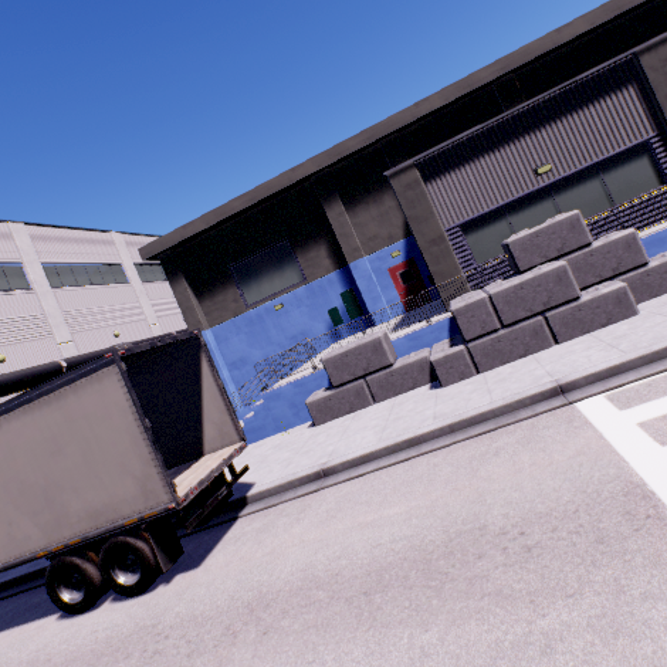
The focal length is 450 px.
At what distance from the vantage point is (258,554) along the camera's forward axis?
7908 millimetres

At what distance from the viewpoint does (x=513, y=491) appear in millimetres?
6203

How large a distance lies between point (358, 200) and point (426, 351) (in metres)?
12.5

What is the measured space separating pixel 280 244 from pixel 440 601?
21788 millimetres

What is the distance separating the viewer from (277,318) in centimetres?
2543

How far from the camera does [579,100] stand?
42.9 feet

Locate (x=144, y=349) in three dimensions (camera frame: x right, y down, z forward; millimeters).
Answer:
(-3454, 264, 8530)

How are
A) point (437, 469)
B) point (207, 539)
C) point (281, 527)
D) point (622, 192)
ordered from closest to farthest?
point (437, 469) < point (281, 527) < point (207, 539) < point (622, 192)

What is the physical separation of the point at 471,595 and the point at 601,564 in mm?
1269

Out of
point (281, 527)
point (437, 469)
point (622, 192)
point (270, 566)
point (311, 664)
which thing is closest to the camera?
point (311, 664)

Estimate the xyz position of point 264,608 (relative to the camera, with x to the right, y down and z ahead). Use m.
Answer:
(-0.87, 3.53, 6.28)

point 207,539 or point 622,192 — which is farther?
point 622,192

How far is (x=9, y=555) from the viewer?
9.01m

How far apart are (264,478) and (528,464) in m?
6.32

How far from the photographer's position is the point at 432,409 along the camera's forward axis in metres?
10.4

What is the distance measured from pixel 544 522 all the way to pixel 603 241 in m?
8.67

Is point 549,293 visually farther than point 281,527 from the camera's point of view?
Yes

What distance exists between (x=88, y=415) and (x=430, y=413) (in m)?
6.67

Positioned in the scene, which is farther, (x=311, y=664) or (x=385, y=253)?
(x=385, y=253)

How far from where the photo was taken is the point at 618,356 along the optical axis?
8314 mm

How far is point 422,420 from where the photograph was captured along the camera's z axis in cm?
992

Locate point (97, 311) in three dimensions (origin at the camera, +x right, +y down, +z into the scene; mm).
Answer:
(-15109, -1533, 29774)

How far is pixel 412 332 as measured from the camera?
540 inches
